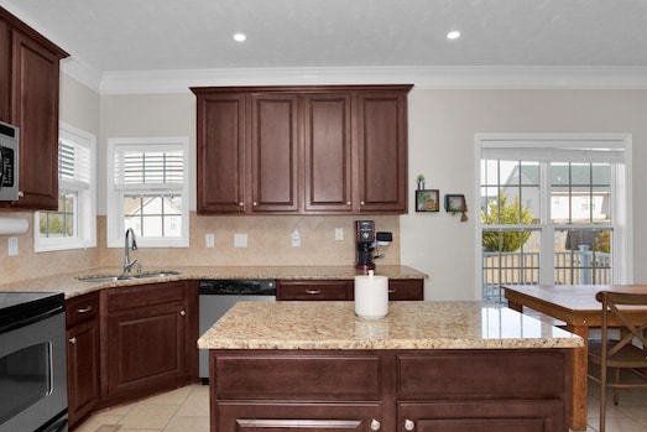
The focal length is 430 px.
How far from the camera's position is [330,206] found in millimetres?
3706

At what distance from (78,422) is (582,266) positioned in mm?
4427

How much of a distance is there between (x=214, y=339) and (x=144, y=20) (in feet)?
8.30

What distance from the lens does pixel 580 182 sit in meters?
4.24

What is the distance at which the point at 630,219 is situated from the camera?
414 cm

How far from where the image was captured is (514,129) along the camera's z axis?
4115 mm

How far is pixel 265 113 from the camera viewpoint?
3690mm

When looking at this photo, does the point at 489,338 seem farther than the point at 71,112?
No

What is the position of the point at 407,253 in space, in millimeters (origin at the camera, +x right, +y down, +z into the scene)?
(778, 347, 4058)

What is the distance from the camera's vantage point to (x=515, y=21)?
311 cm

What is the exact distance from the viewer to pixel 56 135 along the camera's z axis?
9.13 feet

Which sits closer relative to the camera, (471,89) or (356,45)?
(356,45)

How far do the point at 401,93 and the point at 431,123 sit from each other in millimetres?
514

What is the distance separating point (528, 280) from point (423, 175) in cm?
145

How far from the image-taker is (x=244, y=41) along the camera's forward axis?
3.33m

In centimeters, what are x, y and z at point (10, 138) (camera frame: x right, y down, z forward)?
(-170, -42, 229)

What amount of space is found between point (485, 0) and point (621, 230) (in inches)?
107

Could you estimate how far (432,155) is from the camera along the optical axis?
13.4 feet

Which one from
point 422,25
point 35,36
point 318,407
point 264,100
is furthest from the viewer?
point 264,100

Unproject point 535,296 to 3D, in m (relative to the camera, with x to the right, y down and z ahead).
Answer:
(1.45, 0.55, 3.03)

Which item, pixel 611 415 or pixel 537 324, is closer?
pixel 537 324

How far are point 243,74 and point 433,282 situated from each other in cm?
258

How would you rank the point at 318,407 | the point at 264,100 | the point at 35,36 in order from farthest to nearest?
the point at 264,100 → the point at 35,36 → the point at 318,407
